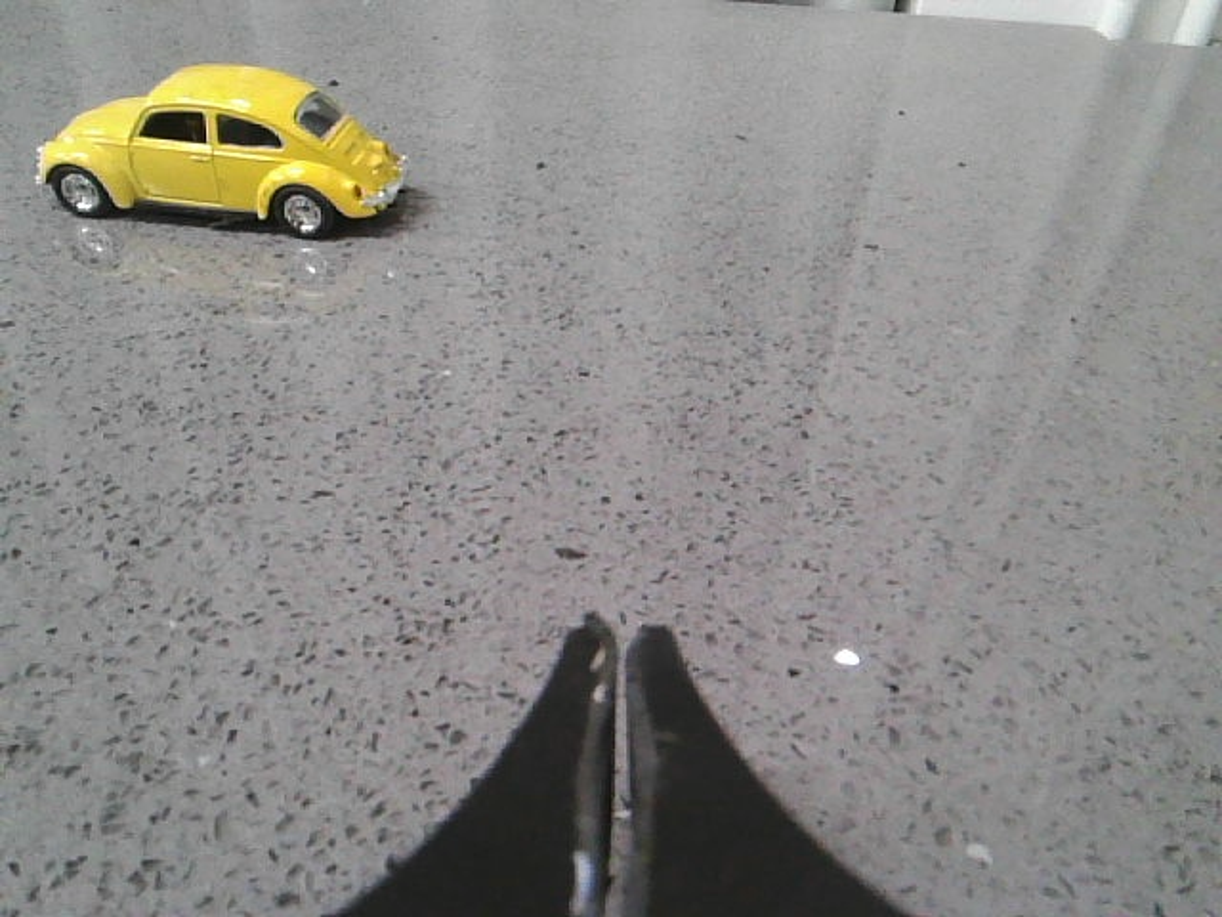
<question>Tell me how wide the yellow beetle is. Measure in m.</question>
<answer>Approx. 0.045 metres.</answer>
<question>depth from camera for the yellow beetle
Measure in m.</question>
<answer>Approx. 0.284 metres.</answer>
